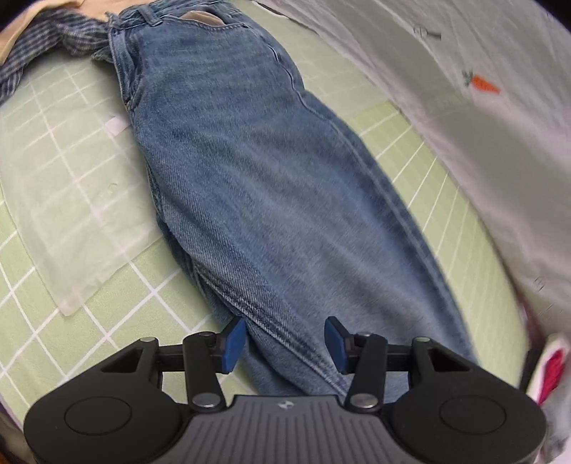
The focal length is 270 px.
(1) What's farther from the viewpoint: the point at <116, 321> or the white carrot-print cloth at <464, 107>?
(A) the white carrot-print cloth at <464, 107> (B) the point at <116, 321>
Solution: (A) the white carrot-print cloth at <464, 107>
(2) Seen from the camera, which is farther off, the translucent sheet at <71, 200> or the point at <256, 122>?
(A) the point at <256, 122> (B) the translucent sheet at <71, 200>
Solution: (A) the point at <256, 122>
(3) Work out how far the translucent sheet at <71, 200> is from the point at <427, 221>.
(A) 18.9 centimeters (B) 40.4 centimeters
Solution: (B) 40.4 centimeters
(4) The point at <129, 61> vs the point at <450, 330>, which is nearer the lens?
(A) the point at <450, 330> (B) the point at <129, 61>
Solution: (B) the point at <129, 61>
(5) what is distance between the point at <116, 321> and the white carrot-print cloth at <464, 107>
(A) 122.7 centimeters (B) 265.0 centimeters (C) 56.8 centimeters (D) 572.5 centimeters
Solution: (C) 56.8 centimeters
